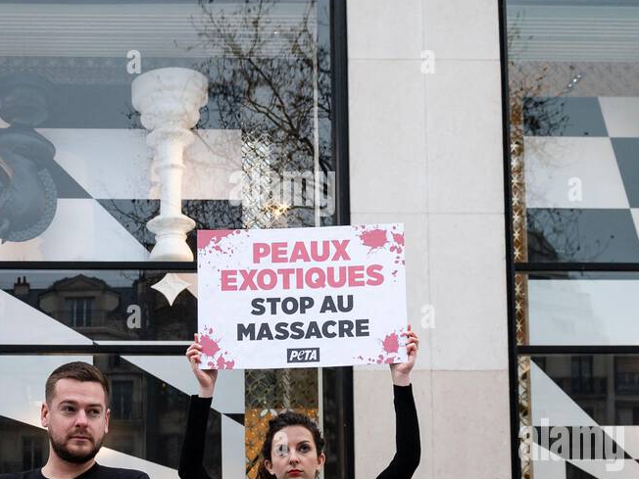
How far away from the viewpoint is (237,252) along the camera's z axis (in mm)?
8007

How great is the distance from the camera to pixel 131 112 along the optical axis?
10.6 m

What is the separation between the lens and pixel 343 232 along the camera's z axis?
7.97m

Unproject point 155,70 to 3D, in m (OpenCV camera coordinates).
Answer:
(-1.17, -1.21, 10.67)

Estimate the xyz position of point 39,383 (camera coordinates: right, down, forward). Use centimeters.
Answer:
(-190, 98, 1016)

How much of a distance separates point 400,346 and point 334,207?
2.87 meters

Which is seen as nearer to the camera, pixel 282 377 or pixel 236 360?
pixel 236 360

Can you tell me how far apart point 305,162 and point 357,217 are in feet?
2.09

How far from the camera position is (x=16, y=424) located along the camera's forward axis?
10.1 m

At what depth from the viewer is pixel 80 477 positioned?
7238 mm

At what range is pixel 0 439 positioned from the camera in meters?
10.0

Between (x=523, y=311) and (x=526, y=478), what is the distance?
1141 millimetres

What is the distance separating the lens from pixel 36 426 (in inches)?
398

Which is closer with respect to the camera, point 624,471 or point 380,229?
point 380,229

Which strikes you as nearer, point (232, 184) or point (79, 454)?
point (79, 454)

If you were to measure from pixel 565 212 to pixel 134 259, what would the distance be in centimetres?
305

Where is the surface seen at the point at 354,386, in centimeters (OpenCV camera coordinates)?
(23, 99, 1010)

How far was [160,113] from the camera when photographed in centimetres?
1063

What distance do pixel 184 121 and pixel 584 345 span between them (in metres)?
3.21

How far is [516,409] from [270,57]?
3.03 meters

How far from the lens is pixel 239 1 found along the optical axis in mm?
10798
